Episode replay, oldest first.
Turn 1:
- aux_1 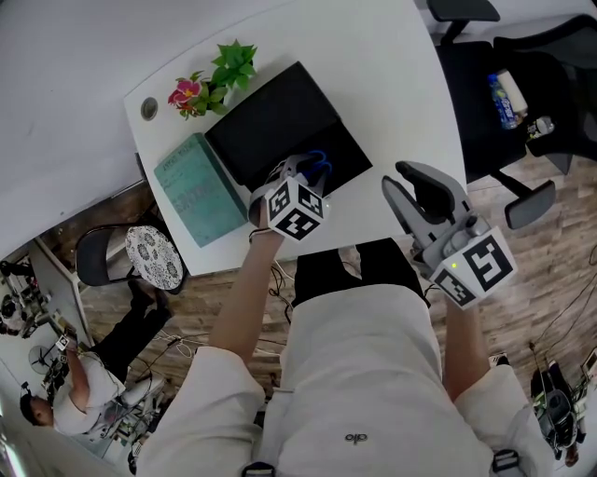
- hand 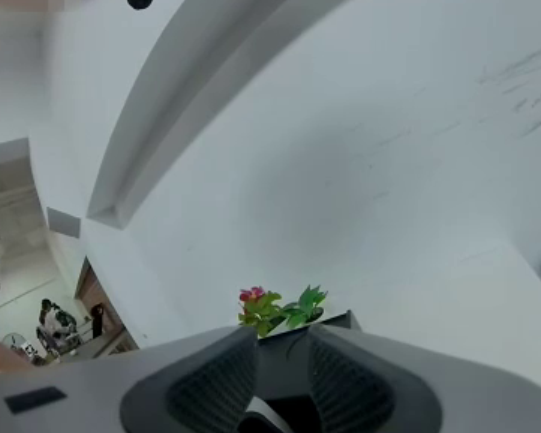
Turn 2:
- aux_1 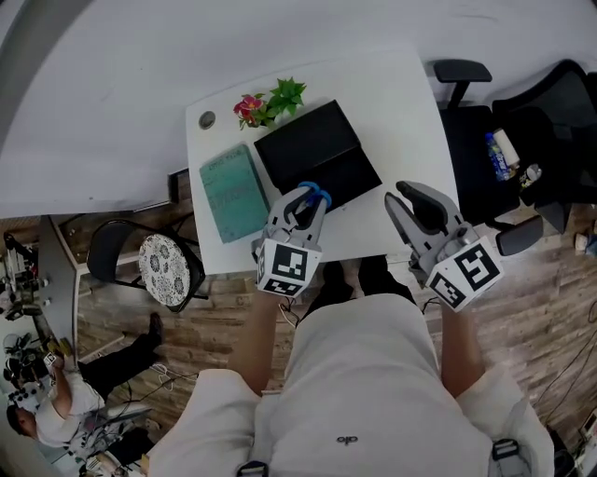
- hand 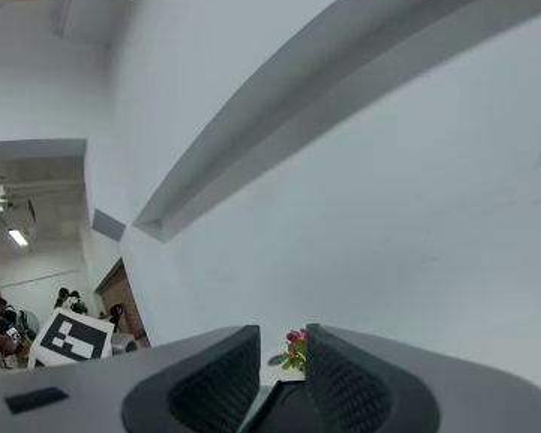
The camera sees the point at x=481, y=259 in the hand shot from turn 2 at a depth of 0.337m.
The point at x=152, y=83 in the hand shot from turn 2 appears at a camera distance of 0.785m.
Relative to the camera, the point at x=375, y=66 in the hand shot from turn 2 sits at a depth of 0.412m.
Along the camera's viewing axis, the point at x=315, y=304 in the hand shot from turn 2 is 0.604m out.
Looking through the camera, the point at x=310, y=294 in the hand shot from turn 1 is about 0.450m away.
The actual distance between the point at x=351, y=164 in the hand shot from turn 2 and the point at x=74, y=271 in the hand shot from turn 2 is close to 5.726m.
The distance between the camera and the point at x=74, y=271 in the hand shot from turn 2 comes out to 3.935m.
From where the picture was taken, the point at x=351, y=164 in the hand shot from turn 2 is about 0.488m away.
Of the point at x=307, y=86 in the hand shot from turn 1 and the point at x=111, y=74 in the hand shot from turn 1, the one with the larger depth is the point at x=111, y=74 in the hand shot from turn 1.
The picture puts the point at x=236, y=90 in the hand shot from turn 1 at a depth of 0.495m.
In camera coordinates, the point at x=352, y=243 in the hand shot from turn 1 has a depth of 0.473m.
